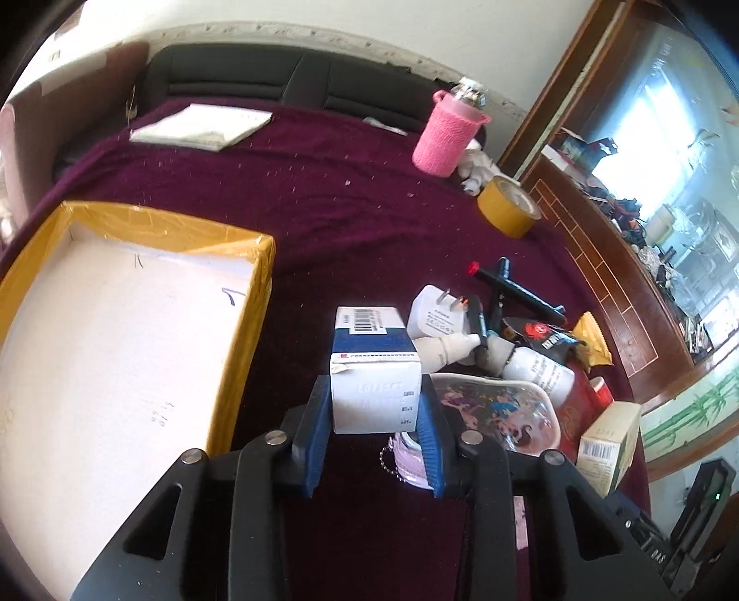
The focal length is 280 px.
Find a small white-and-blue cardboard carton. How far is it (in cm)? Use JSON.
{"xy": [375, 370], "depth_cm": 10.5}
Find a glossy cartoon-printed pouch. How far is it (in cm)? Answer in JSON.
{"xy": [499, 407], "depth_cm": 15.1}
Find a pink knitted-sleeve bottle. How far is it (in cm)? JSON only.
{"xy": [446, 134], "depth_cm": 37.0}
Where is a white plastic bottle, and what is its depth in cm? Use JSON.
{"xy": [541, 370], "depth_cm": 17.5}
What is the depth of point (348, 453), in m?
0.151
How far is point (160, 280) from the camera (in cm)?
16.4
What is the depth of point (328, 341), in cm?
19.0
